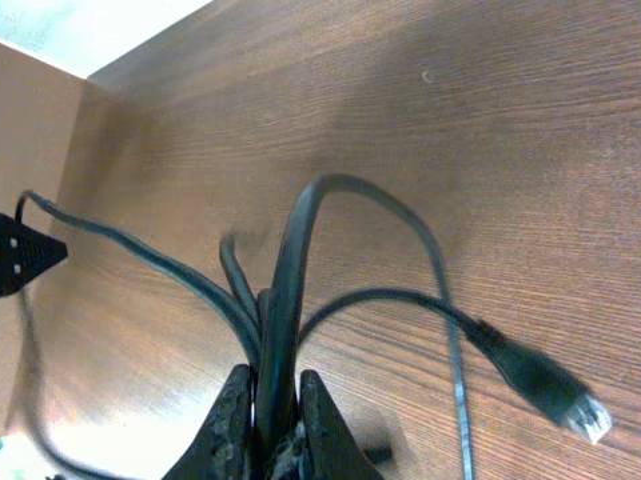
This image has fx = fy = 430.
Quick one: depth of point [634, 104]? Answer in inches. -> 9.7 inches
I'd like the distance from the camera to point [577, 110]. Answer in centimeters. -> 26.4 centimeters
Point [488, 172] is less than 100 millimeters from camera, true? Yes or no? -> No
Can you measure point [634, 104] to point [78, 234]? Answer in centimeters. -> 84.6 centimeters
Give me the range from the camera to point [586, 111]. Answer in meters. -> 0.261 meters
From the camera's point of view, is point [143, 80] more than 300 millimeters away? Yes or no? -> Yes
